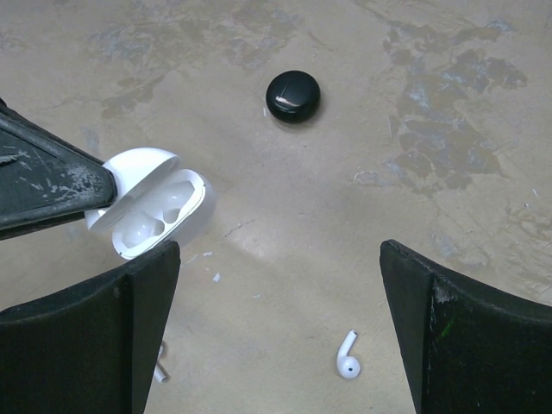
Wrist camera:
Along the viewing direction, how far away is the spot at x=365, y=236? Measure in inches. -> 10.8
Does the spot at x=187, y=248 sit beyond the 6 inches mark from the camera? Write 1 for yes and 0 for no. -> 1
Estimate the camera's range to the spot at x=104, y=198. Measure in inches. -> 4.9
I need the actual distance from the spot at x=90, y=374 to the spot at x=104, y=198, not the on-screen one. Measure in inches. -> 2.5
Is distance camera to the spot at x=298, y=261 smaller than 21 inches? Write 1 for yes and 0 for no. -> 1
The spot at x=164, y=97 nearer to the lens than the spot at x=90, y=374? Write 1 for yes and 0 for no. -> 0
